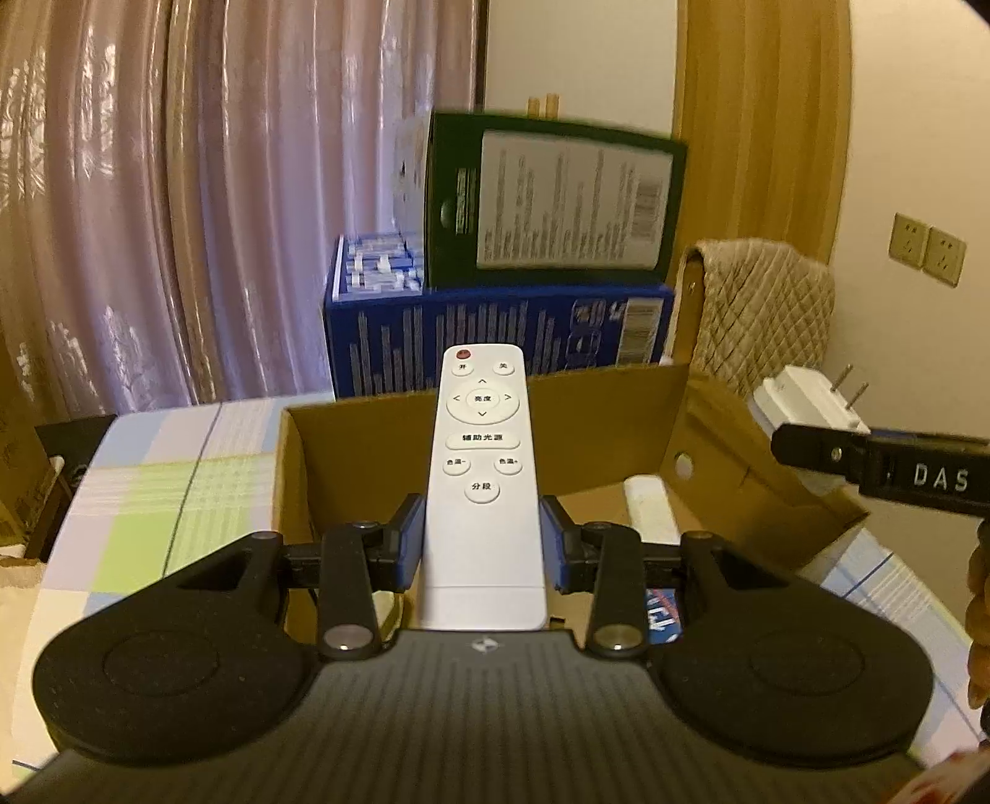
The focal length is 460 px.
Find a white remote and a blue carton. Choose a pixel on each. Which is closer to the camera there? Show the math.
White remote: at (482, 551), depth ~ 13.3 cm
Blue carton: at (390, 330), depth ~ 31.7 cm
Compare the depths: 13.3 < 31.7
Closer to the camera: white remote
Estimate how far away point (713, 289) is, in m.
0.581
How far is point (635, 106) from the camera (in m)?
0.575
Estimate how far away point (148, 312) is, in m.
1.100
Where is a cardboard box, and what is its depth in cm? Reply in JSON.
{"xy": [510, 199], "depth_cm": 29.5}
